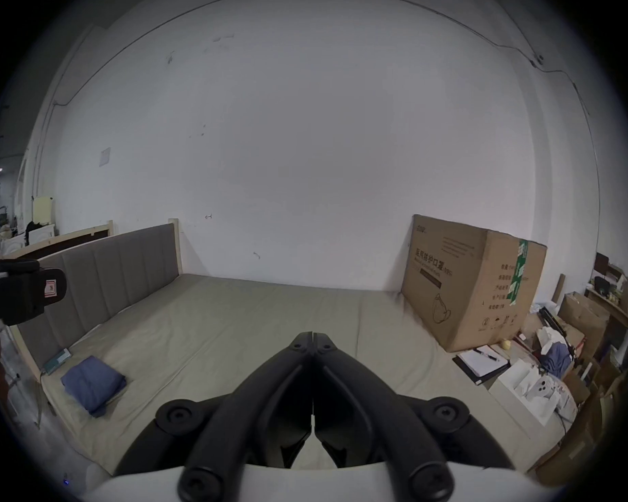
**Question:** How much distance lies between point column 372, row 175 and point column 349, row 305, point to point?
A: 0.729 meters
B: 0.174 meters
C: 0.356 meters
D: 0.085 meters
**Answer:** A

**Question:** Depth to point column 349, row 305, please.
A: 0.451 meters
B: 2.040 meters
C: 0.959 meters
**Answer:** C

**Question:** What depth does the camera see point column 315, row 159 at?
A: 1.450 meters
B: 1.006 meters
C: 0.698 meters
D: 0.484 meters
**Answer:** B

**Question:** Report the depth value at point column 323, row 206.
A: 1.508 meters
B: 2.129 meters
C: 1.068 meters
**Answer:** C

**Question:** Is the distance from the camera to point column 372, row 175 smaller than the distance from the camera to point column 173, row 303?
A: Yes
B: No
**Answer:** B

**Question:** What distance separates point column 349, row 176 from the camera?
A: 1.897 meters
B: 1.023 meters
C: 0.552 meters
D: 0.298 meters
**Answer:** B

